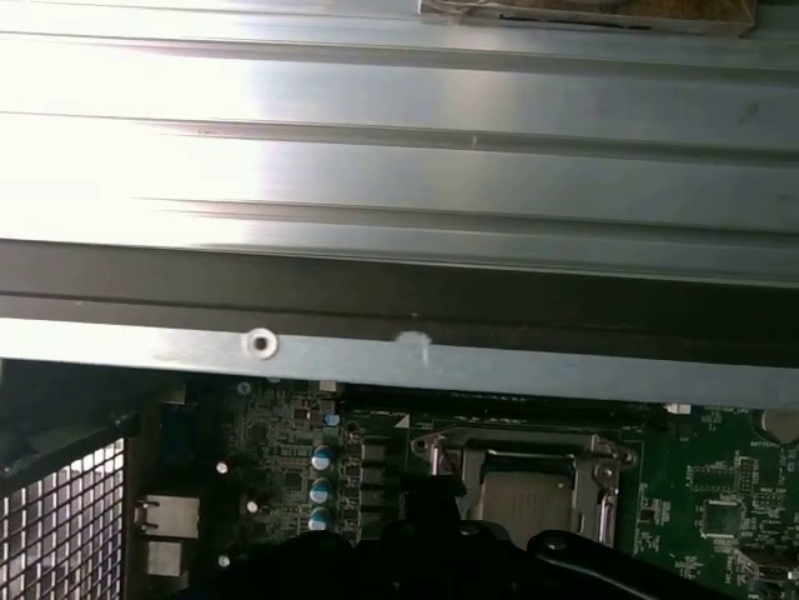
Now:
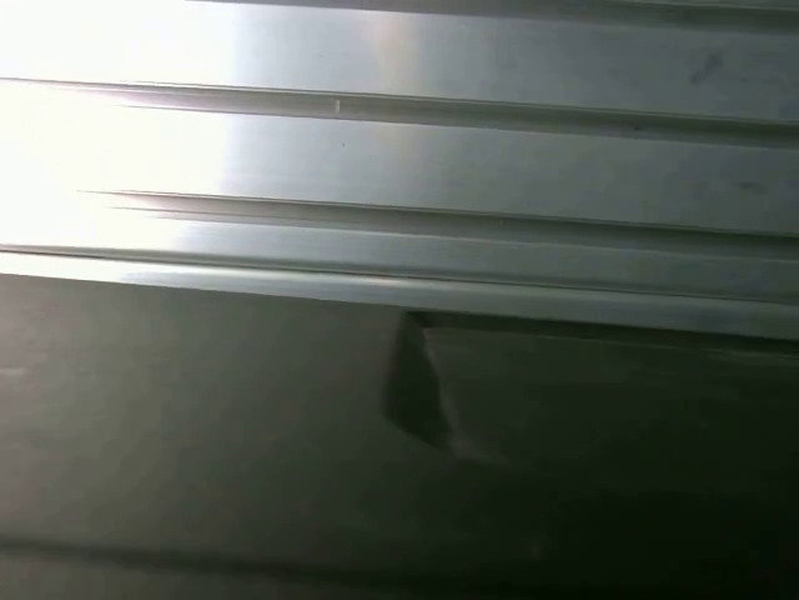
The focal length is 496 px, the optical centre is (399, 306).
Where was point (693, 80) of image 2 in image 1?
[740, 121]
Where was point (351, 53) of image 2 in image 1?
[488, 101]
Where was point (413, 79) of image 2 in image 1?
[534, 121]
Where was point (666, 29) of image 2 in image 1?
[720, 84]
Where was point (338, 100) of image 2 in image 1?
[475, 136]
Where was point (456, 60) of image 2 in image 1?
[566, 107]
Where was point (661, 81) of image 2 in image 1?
[716, 122]
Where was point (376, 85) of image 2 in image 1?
[506, 125]
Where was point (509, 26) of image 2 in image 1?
[606, 83]
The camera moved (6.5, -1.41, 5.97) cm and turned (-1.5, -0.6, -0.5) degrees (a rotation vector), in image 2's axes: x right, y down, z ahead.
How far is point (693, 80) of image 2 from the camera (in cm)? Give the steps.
Same point in image 1: (740, 121)
Lens distortion: small
Without the rotation = (740, 121) rotated by (1.5, 0.6, 0.5) degrees = (753, 108)
Shift in x = 753 − 693 = 60 px
Pixels from centre = 753 − 399 = 354 px
Depth = (focal length × move right − pixels from centre × move ahead) / shift = (496 × 6.5 − 354 × 5.97) / 60 = (3224 − 2113.38) / 60 = 1110.62 / 60 = 18.5 cm
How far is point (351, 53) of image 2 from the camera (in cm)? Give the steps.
Same point in image 1: (488, 101)
Lens distortion: small
Without the rotation = (488, 101) rotated by (1.5, 0.6, 0.5) degrees = (496, 86)
Shift in x = 496 − 351 = 145 px
Pixels from centre = 496 − 399 = 97 px
Depth = (focal length × move right − pixels from centre × move ahead) / shift = (496 × 6.5 − 97 × 5.97) / 145 = (3224 − 579.09) / 145 = 2644.91 / 145 = 18.2 cm
